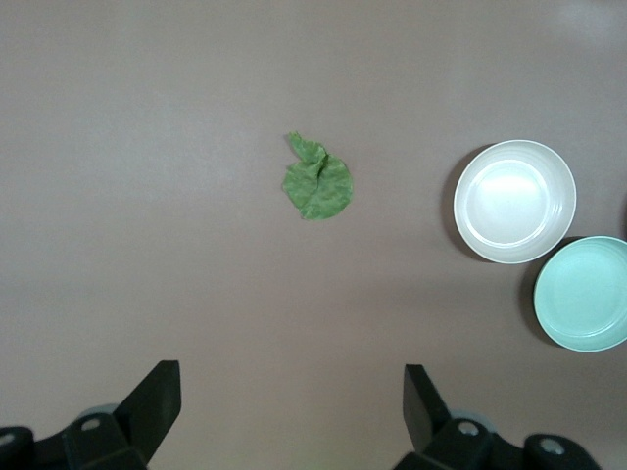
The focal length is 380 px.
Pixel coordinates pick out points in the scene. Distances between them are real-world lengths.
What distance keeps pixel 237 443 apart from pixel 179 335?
222 mm

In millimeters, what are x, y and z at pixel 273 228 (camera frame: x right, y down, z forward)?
(-70, -17, 626)

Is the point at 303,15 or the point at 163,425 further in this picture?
the point at 303,15

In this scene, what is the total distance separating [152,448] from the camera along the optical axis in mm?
125

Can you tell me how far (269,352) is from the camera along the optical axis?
653 millimetres

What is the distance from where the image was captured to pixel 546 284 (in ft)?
2.082

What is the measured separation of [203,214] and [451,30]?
0.491 meters

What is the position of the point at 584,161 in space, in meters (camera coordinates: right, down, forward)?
(0.441, -0.129, 0.619)

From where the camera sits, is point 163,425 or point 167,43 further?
point 167,43

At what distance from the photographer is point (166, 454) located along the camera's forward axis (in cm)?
67.4

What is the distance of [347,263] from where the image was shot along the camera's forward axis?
2.086 feet

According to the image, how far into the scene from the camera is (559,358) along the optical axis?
0.663 metres

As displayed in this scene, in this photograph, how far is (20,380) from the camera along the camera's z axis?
0.653 m

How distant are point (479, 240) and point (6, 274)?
2.583 ft

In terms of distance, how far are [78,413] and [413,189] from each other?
697 mm

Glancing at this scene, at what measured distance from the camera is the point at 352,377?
2.170 ft

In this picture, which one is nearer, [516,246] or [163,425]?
[163,425]
